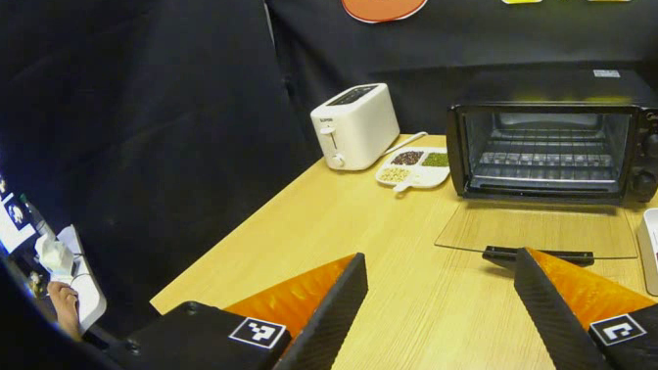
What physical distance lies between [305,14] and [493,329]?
2.902 feet

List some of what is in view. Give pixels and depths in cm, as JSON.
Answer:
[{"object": "black electric oven", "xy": [556, 149], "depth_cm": 43.4}, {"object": "white toaster", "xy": [353, 125], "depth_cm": 61.9}, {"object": "small divided dish", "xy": [413, 167], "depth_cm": 61.2}]

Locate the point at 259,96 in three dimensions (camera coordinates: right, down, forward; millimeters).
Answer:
(-215, -275, 874)

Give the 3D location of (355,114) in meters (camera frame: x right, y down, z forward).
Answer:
(0.051, -0.160, 0.612)

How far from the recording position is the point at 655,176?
244 millimetres

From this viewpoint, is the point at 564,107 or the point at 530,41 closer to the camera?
the point at 564,107

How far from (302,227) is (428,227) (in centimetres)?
22.6

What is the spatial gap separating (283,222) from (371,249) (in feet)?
0.661

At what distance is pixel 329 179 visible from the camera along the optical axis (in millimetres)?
698

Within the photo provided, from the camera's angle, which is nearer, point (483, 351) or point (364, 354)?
point (483, 351)

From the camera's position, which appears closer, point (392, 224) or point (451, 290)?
point (451, 290)

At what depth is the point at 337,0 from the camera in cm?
69.7

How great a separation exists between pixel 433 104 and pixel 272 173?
0.546 metres

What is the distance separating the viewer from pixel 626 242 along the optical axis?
267mm

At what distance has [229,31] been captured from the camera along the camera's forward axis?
74.7 cm

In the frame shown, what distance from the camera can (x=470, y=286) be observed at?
13.54 inches

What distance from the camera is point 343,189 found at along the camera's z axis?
2.111 ft

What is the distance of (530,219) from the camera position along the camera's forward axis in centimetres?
39.0
